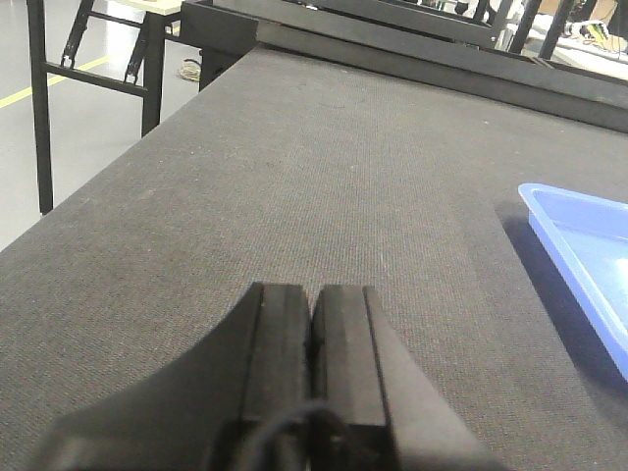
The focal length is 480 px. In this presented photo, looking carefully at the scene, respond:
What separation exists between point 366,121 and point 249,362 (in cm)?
63.0

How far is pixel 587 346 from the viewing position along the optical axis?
0.34 meters

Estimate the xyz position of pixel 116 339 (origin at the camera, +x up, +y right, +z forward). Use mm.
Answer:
(-67, -100, 262)

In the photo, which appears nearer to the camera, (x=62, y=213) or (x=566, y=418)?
(x=566, y=418)

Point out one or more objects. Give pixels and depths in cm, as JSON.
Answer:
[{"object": "dark woven tabletop", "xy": [295, 167], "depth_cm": 50.4}]

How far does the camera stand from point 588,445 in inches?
10.28

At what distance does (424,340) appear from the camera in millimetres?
311

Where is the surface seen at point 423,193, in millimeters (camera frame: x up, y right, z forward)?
(21, 126, 506)

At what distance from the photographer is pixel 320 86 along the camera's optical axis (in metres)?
0.79

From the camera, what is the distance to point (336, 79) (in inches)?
33.04

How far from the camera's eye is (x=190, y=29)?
121.4 cm

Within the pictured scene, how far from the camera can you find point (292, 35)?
906 millimetres

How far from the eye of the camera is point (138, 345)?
0.26 metres

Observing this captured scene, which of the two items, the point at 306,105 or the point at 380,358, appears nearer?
the point at 380,358

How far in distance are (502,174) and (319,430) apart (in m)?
0.58

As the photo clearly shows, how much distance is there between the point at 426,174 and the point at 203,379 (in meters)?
0.51

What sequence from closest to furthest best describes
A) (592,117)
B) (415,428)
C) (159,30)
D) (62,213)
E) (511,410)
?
1. (415,428)
2. (511,410)
3. (62,213)
4. (592,117)
5. (159,30)

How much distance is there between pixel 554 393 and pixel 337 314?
0.838 ft
